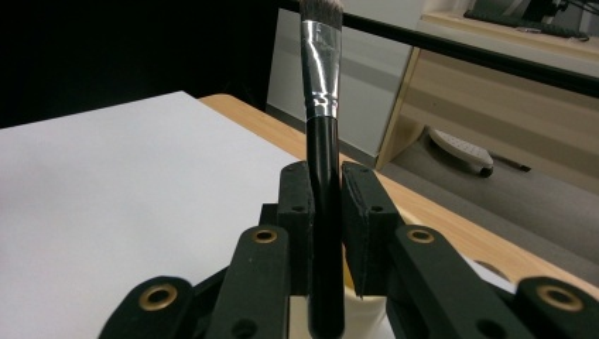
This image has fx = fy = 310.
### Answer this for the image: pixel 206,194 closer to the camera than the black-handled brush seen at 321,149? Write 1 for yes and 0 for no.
0

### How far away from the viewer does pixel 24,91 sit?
86 cm

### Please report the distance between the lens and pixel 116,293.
24 cm

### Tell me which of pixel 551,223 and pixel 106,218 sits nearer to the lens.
pixel 106,218

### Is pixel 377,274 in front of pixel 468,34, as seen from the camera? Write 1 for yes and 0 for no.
1

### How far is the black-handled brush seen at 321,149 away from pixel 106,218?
29 cm

